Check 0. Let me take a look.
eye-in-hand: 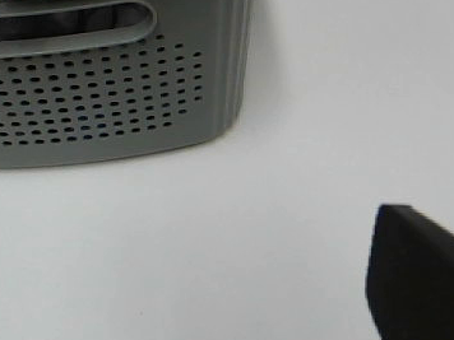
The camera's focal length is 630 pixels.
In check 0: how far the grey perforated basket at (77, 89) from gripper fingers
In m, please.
About 0.253 metres.
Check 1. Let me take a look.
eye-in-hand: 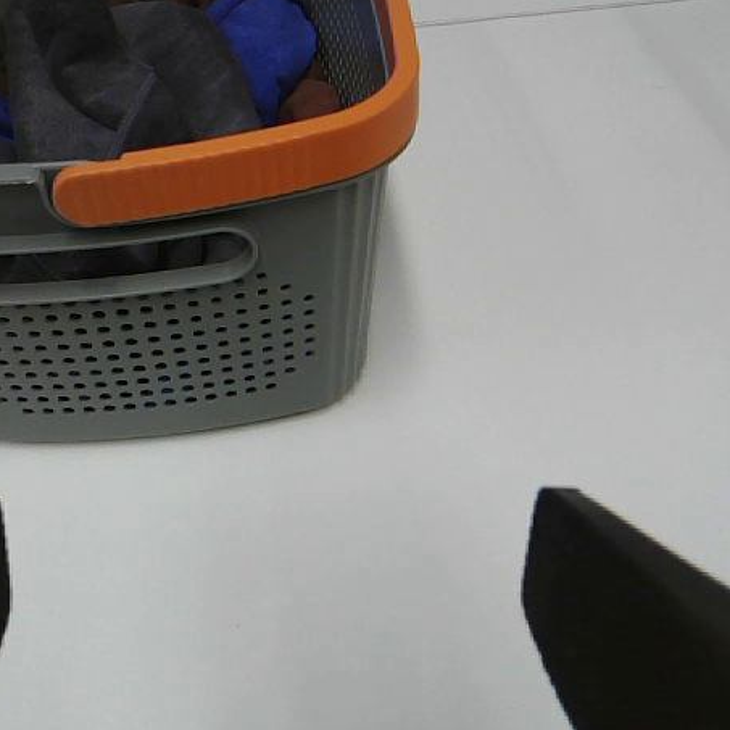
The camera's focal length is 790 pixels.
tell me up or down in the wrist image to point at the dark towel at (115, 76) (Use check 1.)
Direction: up.
